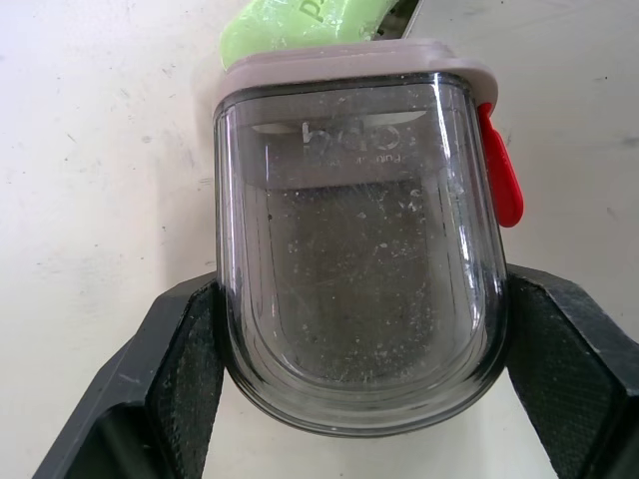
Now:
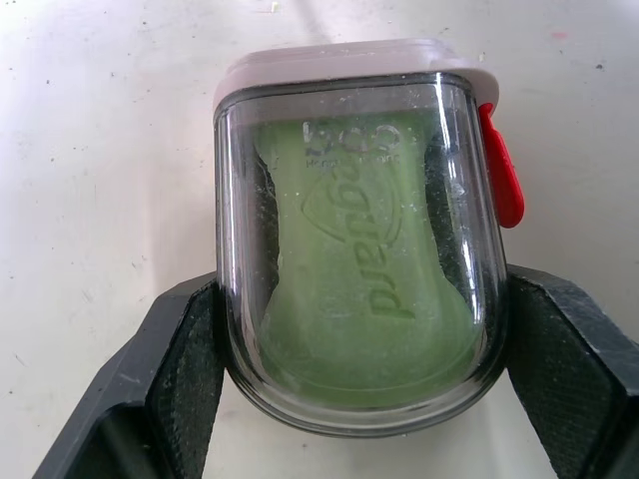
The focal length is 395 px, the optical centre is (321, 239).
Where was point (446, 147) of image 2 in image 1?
moved
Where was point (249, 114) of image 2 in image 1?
moved
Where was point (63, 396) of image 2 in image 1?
[111, 172]
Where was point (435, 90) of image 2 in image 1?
moved
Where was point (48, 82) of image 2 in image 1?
out of view
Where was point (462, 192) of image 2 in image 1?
moved
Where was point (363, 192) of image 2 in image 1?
moved
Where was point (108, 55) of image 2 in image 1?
out of view
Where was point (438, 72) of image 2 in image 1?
moved
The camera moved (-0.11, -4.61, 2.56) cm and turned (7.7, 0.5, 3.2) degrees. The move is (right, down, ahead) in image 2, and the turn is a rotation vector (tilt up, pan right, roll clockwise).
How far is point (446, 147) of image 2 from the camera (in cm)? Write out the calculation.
Same point in image 1: it moved, so can't triangulate
Depth ≈ 8.8 cm
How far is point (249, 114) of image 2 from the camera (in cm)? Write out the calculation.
Same point in image 1: it moved, so can't triangulate
Depth ≈ 9.2 cm
